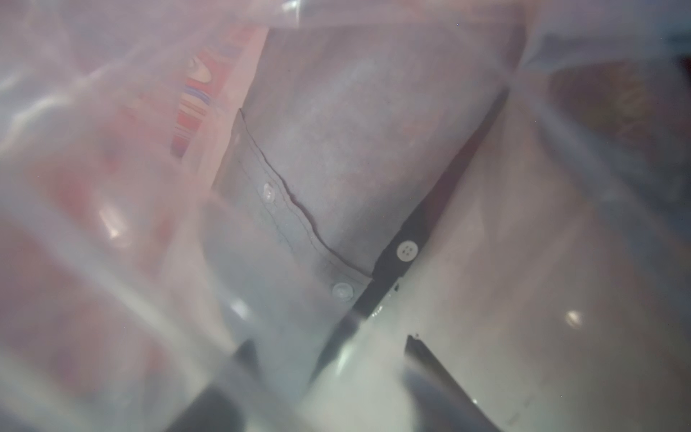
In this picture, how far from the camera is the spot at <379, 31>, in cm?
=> Around 12.7 centimetres.
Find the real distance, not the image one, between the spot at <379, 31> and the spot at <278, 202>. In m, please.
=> About 0.115 metres apart.
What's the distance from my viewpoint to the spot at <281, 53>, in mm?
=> Somewhere near 210 millimetres.
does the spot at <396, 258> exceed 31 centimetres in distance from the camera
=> No
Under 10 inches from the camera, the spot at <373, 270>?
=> Yes
